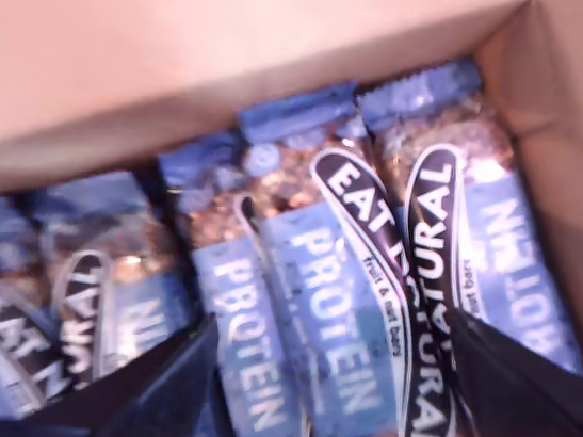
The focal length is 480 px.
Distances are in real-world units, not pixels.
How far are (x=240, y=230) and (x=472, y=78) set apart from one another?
0.276 feet

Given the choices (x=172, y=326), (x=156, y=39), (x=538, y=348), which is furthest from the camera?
(x=172, y=326)

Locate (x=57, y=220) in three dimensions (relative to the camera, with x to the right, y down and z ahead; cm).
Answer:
(-7.4, 0.1, 15.8)

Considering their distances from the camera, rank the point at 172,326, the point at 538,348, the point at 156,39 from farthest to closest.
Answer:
the point at 172,326, the point at 538,348, the point at 156,39

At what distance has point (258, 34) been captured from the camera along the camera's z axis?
101 mm

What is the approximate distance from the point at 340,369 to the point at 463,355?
33mm

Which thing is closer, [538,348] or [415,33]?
[415,33]

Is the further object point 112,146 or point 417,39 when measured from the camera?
point 112,146

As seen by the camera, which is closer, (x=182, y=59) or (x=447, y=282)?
(x=182, y=59)

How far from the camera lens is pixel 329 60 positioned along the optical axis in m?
0.110

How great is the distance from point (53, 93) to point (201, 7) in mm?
35

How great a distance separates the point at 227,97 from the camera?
118mm

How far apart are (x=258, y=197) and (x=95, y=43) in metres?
0.057

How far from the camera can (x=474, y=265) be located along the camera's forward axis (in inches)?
5.16

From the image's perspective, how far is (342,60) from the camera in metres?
0.113

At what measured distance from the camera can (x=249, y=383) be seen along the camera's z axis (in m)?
0.153

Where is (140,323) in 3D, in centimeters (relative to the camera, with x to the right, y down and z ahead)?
(-4.7, 3.3, 15.4)

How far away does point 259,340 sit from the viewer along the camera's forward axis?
15.3 cm

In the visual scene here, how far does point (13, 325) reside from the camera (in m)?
0.152

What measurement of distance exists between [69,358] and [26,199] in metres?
0.052

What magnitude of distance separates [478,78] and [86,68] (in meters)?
0.104

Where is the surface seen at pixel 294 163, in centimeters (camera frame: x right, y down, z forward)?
(0.1, -1.5, 13.5)

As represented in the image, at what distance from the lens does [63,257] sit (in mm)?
156
